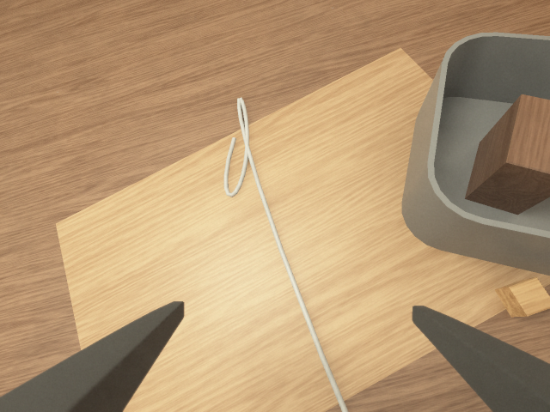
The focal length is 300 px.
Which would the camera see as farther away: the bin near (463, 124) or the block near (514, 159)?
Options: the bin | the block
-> the bin
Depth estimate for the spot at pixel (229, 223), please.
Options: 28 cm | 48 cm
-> 28 cm
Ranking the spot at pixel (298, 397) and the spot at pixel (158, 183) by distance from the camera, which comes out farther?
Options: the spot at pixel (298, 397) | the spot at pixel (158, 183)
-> the spot at pixel (158, 183)
